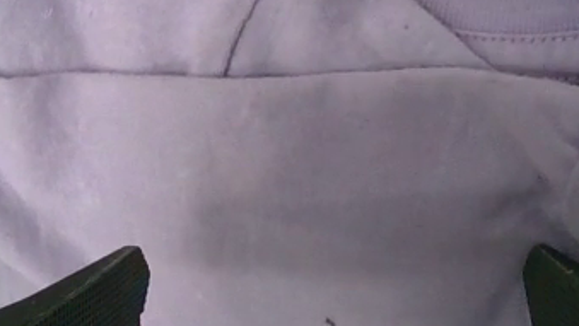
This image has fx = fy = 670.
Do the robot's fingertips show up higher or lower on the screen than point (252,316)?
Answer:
higher
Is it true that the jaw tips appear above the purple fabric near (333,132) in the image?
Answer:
no
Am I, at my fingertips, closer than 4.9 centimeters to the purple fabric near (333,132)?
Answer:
yes
